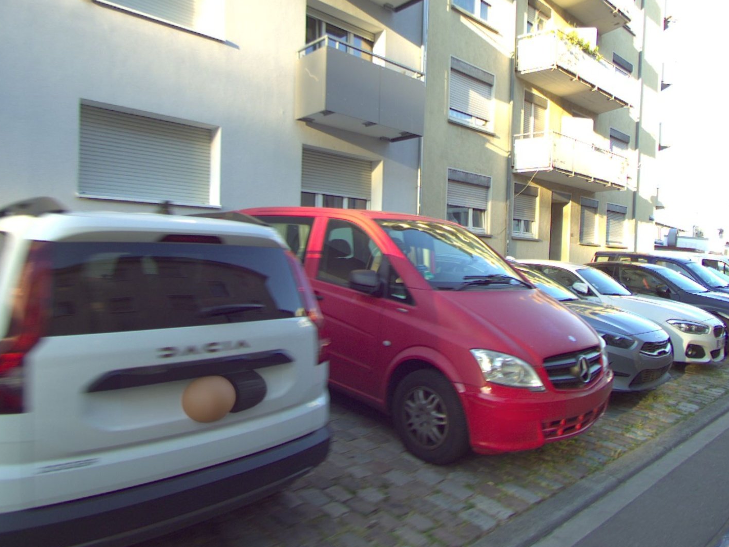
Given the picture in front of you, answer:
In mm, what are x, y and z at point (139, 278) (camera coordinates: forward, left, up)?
(2059, 926, -19)

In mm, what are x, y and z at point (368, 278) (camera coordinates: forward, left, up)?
(4138, -26, -36)

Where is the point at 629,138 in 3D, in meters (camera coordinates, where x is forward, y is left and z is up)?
(21.12, -10.83, 5.31)

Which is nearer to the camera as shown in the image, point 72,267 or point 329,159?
point 72,267

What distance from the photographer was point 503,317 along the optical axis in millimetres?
3723

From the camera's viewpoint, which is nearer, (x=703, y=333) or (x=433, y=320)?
(x=433, y=320)

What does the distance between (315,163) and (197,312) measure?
8222 millimetres

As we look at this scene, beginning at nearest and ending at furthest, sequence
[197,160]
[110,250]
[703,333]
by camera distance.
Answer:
[110,250] → [703,333] → [197,160]

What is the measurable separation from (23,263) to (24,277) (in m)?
0.09

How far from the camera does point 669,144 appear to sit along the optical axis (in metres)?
24.5

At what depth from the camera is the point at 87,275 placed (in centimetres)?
195

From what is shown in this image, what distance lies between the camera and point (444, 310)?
375 cm

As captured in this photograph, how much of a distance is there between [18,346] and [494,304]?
3.11 m

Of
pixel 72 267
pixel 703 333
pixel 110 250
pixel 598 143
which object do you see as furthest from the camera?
pixel 598 143

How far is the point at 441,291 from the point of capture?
3853mm

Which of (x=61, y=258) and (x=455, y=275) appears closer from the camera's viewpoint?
(x=61, y=258)

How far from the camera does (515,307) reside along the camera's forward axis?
3906 millimetres

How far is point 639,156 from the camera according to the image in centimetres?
2148

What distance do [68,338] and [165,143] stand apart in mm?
5982

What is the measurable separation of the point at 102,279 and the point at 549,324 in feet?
10.2

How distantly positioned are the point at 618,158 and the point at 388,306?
53.1 ft

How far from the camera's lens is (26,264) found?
1.85 metres

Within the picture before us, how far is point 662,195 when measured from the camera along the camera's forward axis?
78.5 ft
